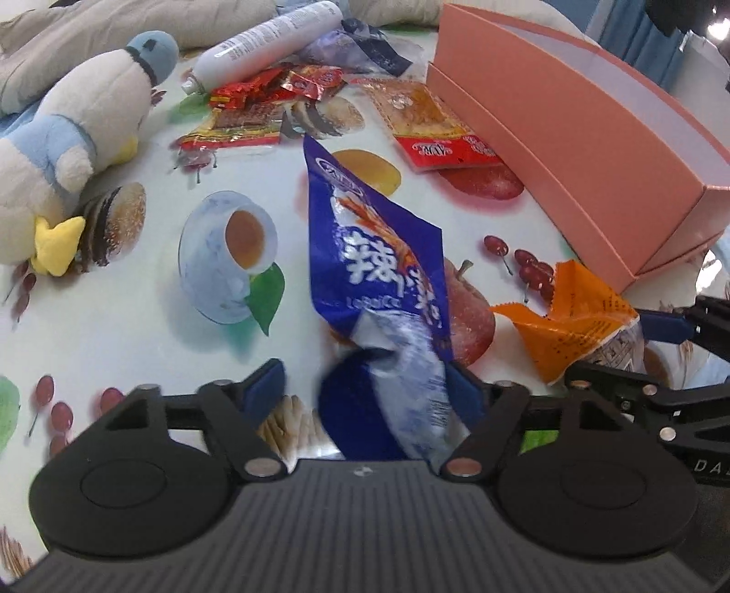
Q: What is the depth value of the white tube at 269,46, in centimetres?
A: Close to 31.8 cm.
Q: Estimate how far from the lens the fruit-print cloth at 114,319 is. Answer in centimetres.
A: Roughly 16.9 cm from the viewpoint.
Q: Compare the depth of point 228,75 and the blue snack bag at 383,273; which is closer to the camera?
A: The blue snack bag at 383,273, it seems.
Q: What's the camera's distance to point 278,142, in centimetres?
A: 27.3 cm or so.
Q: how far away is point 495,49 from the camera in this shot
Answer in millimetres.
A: Maybe 243 mm.
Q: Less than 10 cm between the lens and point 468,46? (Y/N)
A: N
